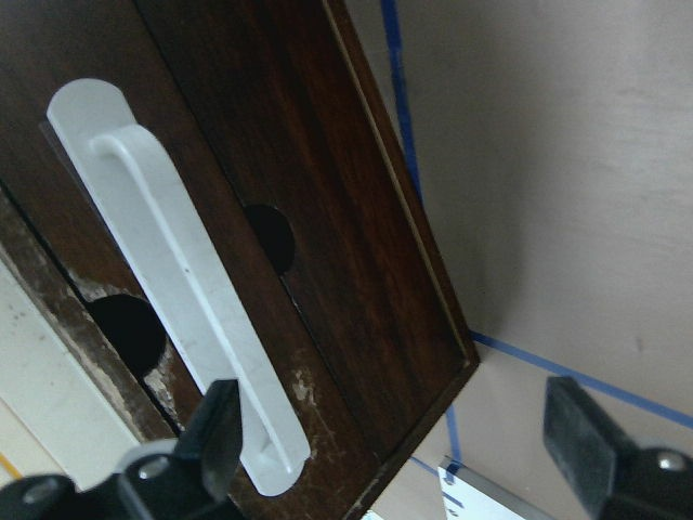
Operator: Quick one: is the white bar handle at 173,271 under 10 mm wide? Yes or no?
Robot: No.
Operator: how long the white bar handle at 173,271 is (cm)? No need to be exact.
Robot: 18
